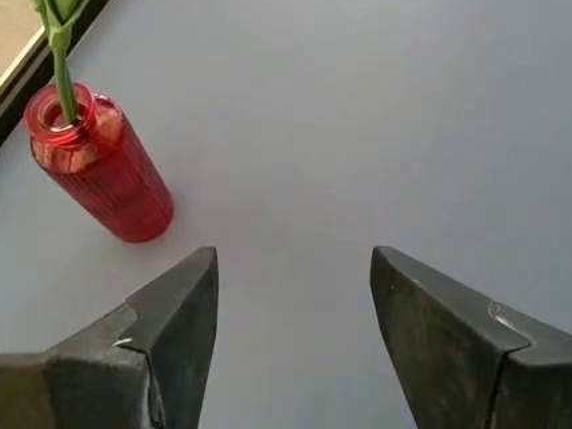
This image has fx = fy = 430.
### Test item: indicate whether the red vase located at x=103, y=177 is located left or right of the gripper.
left

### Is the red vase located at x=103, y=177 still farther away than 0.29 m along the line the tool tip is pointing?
no

